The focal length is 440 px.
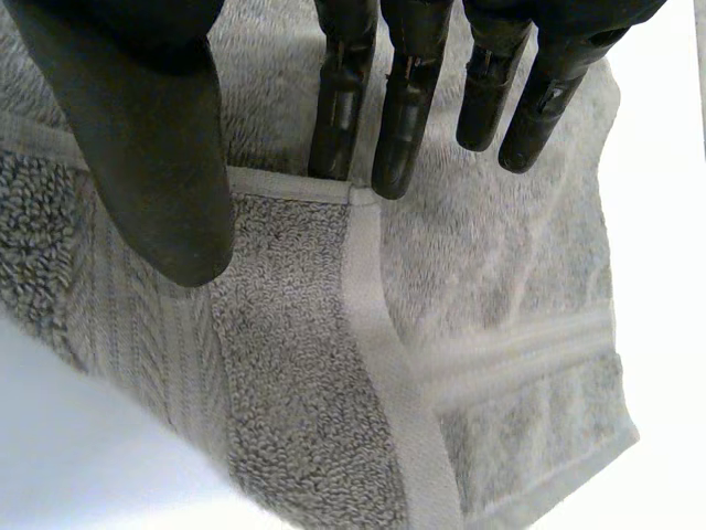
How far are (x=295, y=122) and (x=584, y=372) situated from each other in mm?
248

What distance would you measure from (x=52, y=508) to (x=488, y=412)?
0.594 feet

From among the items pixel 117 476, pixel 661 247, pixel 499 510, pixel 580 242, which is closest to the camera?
pixel 117 476

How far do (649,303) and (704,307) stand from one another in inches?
7.20

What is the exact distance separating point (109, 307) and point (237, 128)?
71mm

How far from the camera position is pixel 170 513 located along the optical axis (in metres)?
0.132

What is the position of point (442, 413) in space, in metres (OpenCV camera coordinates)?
(0.043, 0.070, 0.198)

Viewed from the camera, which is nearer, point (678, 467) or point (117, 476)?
point (117, 476)

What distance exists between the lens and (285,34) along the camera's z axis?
0.513ft

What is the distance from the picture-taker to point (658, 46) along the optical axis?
0.494 m

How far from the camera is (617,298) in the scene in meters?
0.337

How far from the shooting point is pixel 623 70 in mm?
411

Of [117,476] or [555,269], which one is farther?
[555,269]

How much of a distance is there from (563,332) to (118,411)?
0.816 ft

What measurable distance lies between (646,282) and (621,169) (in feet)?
0.339

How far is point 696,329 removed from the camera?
470 mm

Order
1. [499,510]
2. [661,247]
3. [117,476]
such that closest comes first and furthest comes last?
[117,476]
[499,510]
[661,247]

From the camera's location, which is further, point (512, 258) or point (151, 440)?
point (512, 258)

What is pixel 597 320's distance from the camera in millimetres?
304

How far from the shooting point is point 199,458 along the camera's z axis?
13.8 centimetres

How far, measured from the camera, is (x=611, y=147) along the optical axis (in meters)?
0.369

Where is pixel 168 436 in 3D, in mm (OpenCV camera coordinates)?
(-56, 54, 134)

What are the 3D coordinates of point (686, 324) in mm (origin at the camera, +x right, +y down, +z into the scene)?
(352, 65, 449)
